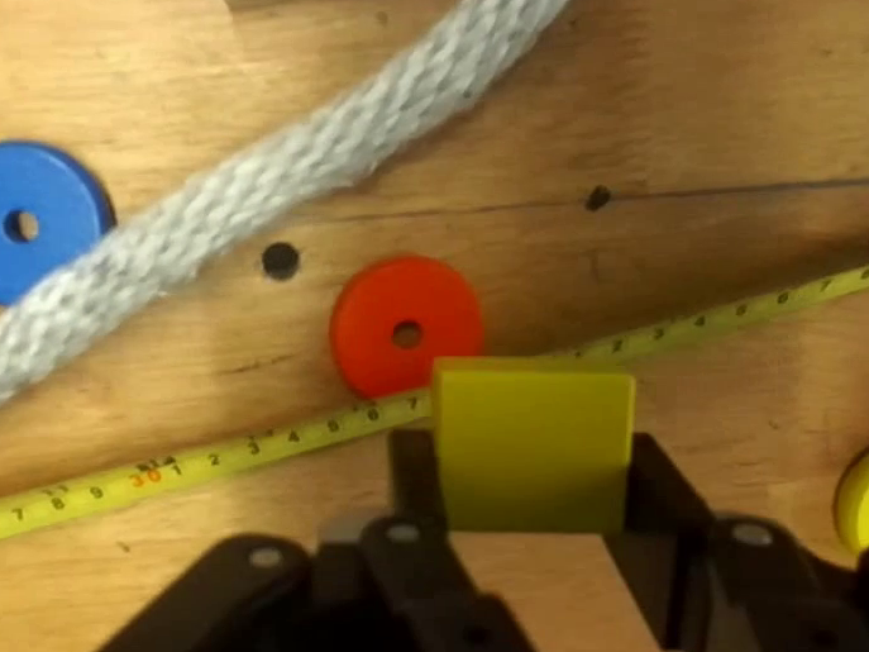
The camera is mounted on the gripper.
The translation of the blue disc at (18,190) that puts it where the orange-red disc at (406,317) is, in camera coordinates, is 9 centimetres right, 3 centimetres down and 1 centimetre forward.
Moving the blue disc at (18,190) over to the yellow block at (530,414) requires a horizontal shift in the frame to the right.
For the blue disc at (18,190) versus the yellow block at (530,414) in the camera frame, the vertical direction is up.
